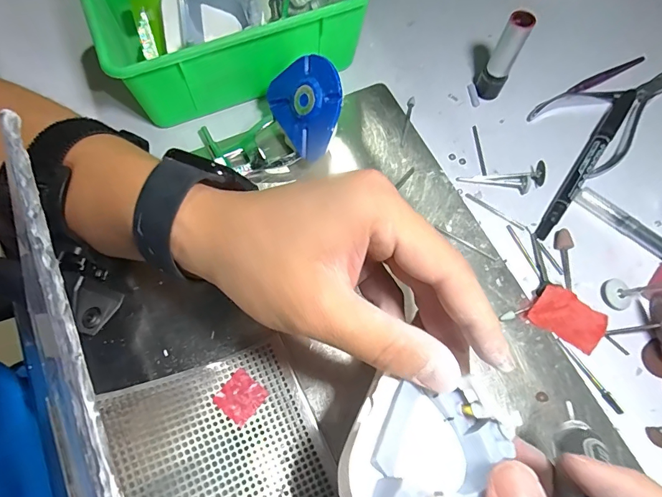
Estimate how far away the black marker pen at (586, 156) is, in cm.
27.7
